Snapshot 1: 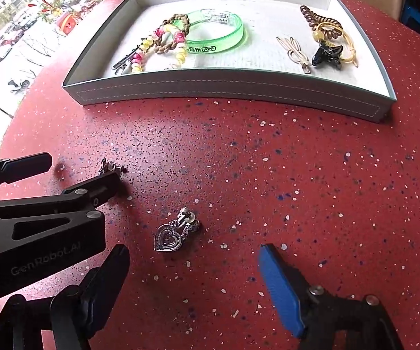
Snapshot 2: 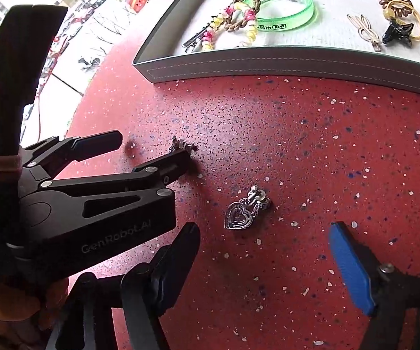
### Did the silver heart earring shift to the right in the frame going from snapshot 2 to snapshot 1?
no

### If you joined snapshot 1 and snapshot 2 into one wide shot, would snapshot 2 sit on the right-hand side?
no

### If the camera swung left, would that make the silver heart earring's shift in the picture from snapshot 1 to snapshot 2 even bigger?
yes

